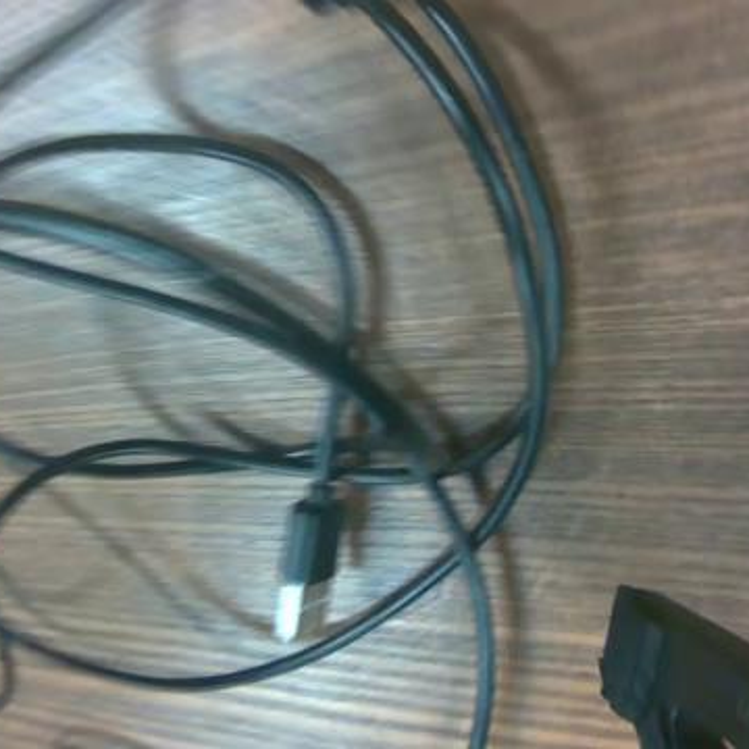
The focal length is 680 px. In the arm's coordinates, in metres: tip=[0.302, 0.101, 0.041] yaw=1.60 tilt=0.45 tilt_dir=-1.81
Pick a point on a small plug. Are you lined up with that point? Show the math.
Small plug: pixel (315, 512)
Spot straight below the gripper: (399, 476)
Error right in the picture ≈ -0.014 m
Error up in the picture ≈ -0.007 m
Picture right, in the arm's axes = (cos(yaw), sin(yaw)) = (cos(1.60), sin(1.60)) = (-0.029, 1.000)
Picture up, in the arm's axes = (-sin(yaw), cos(yaw)) = (-1.000, -0.029)
Move = error right × picture right + error up × picture up = -0.014 × (-0.029, 1.000) + (-0.007) × (-1.000, -0.029) = (0.007, -0.014) m
Goal = tip + move = (0.302, 0.101) + (0.007, -0.014) = (0.309, 0.087) m
Length of the move = √(0.007² + (-0.014)²) = 0.016 m
Lined up (within 0.02 m)? 0.016 < 0.02, so yes
